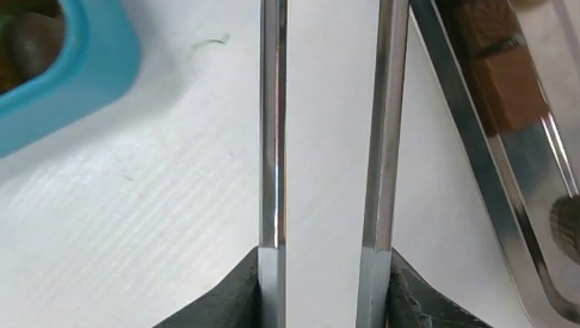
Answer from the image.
Compare the spot at 203,106 with the spot at 261,310: which one is closer to the camera? Answer in JSON.
=> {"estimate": "spot at 261,310"}
what depth is the spot at 461,296 at
In cm, please. Answer in JSON.
=> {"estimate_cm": 23.4}
What is the distance between the camera and the spot at 536,172 in cm? Answer in JSON.
=> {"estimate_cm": 22.9}
Report the depth value at the spot at 409,237. In cm, please. Answer in JSON.
=> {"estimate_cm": 23.4}
how far away is the spot at 518,285 from the camera in this shot
In cm, please. Answer in JSON.
=> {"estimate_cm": 22.2}
So how far is the spot at 518,285 from the spot at 461,296 in cm? Answer in JSON.
=> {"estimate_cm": 2.6}
How far would I have to move to get from the spot at 110,247 to the spot at 203,106 in a straight line in cm? Answer in JSON.
=> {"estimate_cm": 7.8}
